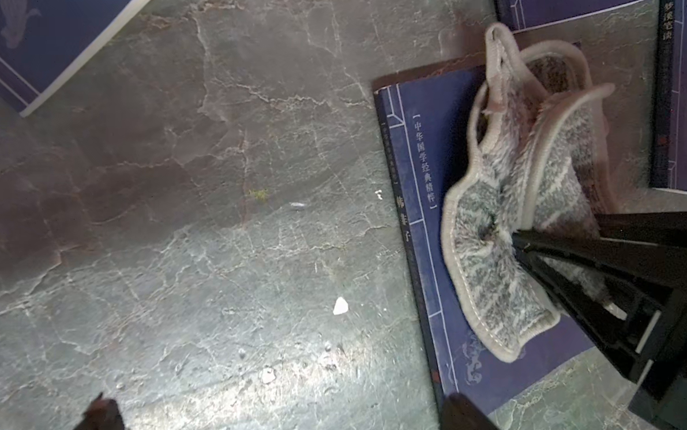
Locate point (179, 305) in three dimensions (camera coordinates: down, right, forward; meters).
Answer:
(0.038, -0.074, 0.167)

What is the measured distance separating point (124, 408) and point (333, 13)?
200 millimetres

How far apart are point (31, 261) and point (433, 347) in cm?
20.1

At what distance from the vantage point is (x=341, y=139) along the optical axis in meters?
0.204

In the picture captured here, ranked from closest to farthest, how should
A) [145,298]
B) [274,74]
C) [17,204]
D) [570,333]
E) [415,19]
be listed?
[17,204], [145,298], [274,74], [415,19], [570,333]

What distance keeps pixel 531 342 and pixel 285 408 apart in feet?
0.540

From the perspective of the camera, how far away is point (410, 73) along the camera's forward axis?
223mm

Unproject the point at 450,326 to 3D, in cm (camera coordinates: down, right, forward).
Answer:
(5.8, 5.7, 23.3)

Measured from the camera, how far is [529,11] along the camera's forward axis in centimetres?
25.1

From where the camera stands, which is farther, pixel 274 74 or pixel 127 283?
pixel 274 74

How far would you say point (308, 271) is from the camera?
19.8 cm

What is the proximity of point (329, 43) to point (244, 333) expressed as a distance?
0.465 ft

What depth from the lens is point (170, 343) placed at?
0.544ft

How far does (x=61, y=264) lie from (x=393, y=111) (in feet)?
0.553

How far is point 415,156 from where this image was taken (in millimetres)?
214

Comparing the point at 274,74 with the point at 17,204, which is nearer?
the point at 17,204

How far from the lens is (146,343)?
161 millimetres

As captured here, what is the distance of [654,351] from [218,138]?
0.691 ft

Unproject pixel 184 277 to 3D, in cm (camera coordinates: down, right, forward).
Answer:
(2.7, -7.2, 16.7)

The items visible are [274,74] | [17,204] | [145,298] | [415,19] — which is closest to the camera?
[17,204]

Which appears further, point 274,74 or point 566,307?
point 566,307

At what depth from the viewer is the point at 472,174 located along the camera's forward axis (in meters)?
0.218

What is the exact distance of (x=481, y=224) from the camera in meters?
0.232
